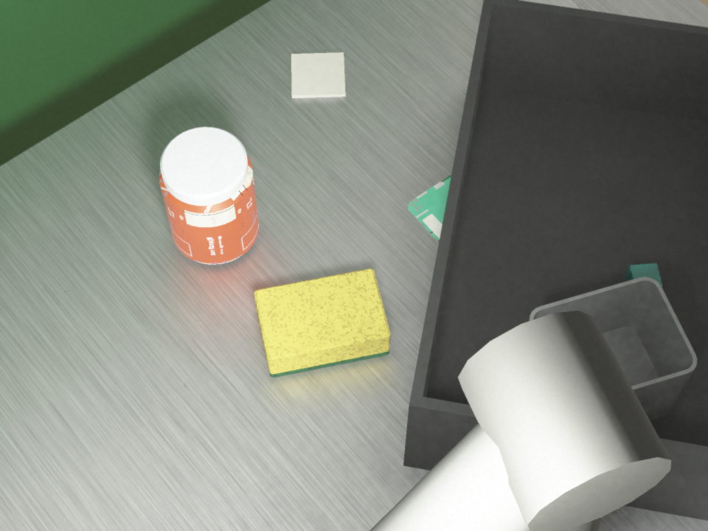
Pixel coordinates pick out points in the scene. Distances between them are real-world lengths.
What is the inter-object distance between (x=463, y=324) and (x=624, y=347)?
0.137 metres

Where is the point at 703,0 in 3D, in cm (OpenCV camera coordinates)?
(59.7, -45.2, 213.3)

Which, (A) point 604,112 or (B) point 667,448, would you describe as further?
(A) point 604,112

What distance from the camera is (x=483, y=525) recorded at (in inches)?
20.30

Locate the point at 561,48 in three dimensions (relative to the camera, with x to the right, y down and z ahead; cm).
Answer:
(18.8, -19.6, 113.1)

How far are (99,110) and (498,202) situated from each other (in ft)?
1.271

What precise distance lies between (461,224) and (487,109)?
0.434 feet

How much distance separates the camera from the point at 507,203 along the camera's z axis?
1133 mm

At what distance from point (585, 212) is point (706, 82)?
161mm

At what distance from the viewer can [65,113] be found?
135.4 centimetres

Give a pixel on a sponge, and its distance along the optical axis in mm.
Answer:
[322,322], 1033 mm

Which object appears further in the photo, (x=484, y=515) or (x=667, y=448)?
(x=667, y=448)

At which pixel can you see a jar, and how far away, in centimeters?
[209,195], 101.1 centimeters

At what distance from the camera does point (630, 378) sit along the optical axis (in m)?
1.042

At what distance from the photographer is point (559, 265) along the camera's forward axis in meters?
1.100

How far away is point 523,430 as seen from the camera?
49.7 cm

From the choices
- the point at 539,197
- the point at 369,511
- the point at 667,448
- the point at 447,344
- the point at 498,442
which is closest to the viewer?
the point at 498,442

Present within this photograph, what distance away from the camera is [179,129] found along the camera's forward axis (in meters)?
1.178

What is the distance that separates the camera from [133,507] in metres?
0.992
